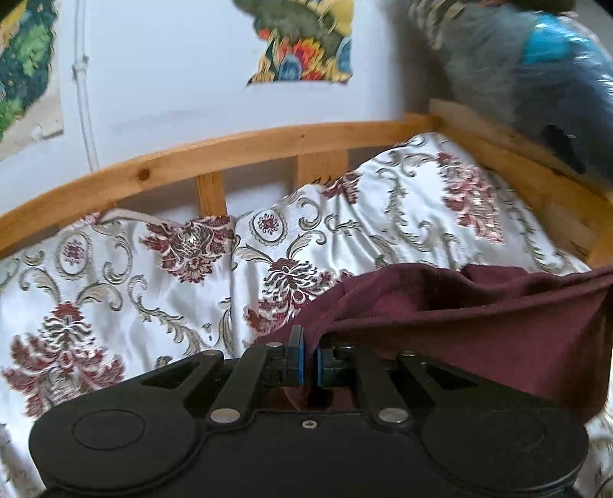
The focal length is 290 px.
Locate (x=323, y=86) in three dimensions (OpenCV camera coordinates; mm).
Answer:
(29, -372, 518)

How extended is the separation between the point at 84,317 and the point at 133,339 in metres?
0.07

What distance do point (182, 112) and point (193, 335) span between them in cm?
37.5

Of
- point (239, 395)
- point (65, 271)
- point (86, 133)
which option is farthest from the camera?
point (86, 133)

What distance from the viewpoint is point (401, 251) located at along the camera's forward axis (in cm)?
42.0

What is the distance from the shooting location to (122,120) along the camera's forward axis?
1.205ft

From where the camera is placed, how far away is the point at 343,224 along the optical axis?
44.4cm

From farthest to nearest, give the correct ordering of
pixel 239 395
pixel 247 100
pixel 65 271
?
1. pixel 247 100
2. pixel 65 271
3. pixel 239 395

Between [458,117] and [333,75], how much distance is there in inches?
12.46

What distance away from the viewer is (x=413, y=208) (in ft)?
1.49

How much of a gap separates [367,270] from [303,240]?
0.393 ft

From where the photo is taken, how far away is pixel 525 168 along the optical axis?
43.7cm

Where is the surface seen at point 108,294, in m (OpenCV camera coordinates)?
(-0.277, 0.041, 0.322)

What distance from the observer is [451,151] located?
483 mm

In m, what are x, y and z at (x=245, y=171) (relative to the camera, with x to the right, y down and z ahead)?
(-0.118, -0.171, 0.497)

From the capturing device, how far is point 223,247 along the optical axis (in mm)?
433

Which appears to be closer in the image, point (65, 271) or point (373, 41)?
point (65, 271)

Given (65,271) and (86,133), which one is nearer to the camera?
(65,271)

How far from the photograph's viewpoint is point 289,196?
51.6 centimetres

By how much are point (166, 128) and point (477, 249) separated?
0.57 metres

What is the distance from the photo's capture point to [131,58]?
0.32 metres

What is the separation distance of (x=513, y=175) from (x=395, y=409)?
61.5 centimetres

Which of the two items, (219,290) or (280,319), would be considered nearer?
(280,319)
